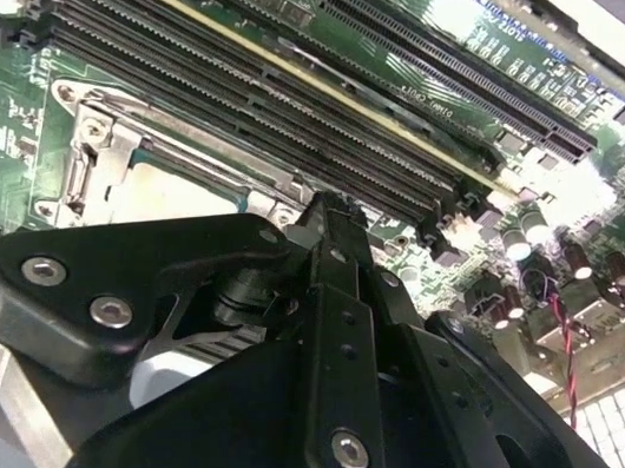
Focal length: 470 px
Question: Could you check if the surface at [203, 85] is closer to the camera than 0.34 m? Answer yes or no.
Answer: yes

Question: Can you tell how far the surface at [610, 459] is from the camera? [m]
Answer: Around 0.158 m.

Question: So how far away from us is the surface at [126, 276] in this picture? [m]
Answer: Maybe 0.076 m.

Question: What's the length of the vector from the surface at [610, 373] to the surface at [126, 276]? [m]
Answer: ~0.173 m

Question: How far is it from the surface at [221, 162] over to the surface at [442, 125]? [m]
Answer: Somewhere around 0.073 m.

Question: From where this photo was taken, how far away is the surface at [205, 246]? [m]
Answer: The camera is 0.095 m from the surface at [205, 246].

